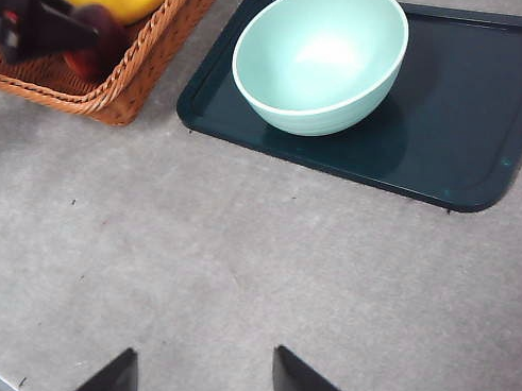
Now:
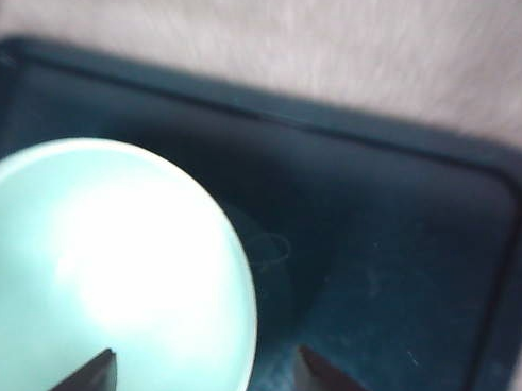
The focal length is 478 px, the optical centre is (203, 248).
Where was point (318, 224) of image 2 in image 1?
[435, 59]
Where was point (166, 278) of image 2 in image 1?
[345, 80]
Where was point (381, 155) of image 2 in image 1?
[472, 30]
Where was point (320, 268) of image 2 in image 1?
[434, 77]
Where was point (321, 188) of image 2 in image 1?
[438, 44]
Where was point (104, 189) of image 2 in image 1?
[327, 24]
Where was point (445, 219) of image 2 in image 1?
[506, 54]
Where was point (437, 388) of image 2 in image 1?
[497, 124]
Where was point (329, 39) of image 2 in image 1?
out of view
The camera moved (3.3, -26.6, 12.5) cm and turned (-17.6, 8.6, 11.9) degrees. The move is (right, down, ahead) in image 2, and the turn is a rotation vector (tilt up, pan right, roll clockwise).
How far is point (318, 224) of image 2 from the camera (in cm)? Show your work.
In image 1: (435, 59)
Lens distortion: small
Corrected for the turn = (435, 59) rotated by (17.6, -8.6, -11.9) degrees = (324, -169)
Disparity in y = -169 - 224 = -393 px
Pixels from centre = -169 - 248 = -417 px
Depth = (focal length · move down - pixels from centre · move ahead) / disparity = (478 · (-26.6) - (-417) · 12.5) / (-393) = (-12714.8 - (-5212.5)) / (-393) = -7502.3 / (-393) = 19.1 cm
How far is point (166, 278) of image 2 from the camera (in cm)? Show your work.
In image 1: (345, 80)
Lens distortion: small
Corrected for the turn = (345, 80) rotated by (17.6, -8.6, -11.9) degrees = (229, -126)
Disparity in y = -126 - 278 = -404 px
Pixels from centre = -126 - 248 = -374 px
Depth = (focal length · move down - pixels from centre · move ahead) / disparity = (478 · (-26.6) - (-374) · 12.5) / (-404) = (-12714.8 - (-4675)) / (-404) = -8039.8 / (-404) = 19.9 cm
